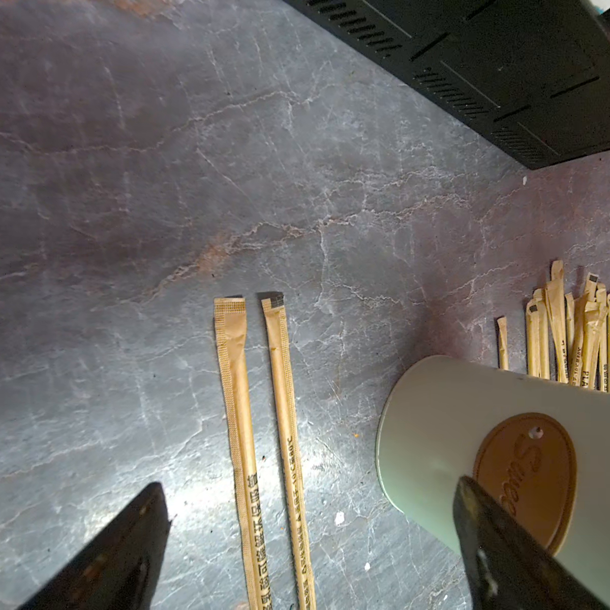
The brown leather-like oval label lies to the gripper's right.
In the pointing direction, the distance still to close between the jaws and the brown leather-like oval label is 1.5 inches.
